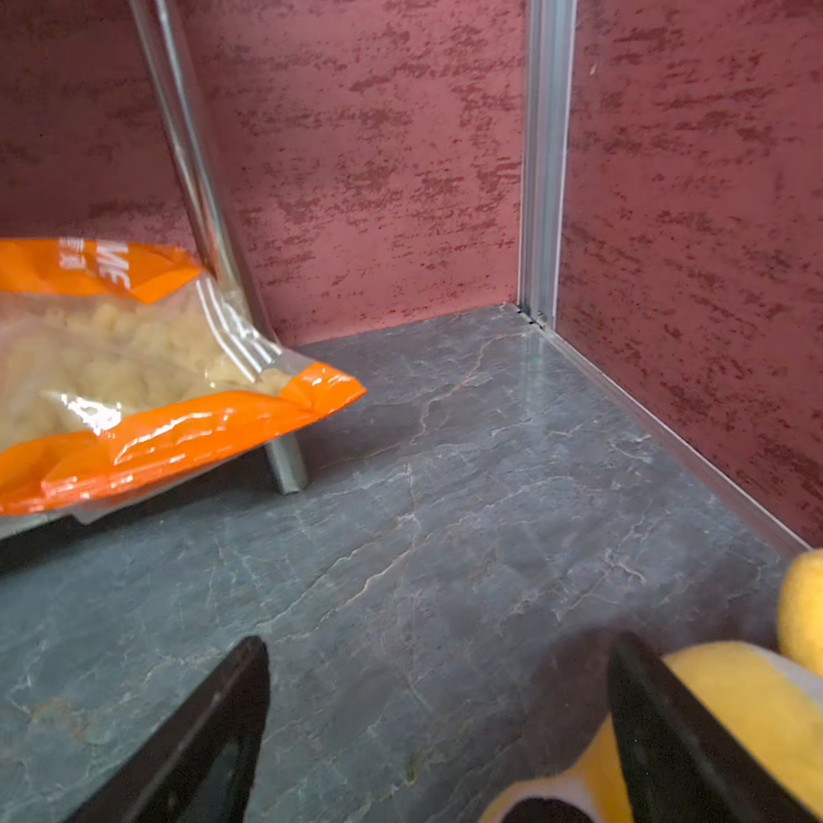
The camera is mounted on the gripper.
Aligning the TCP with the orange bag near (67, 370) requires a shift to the left.
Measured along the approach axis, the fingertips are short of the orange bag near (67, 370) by 0.123 metres.
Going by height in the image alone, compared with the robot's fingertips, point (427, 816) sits lower.
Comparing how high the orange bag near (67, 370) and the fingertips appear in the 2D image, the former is higher.
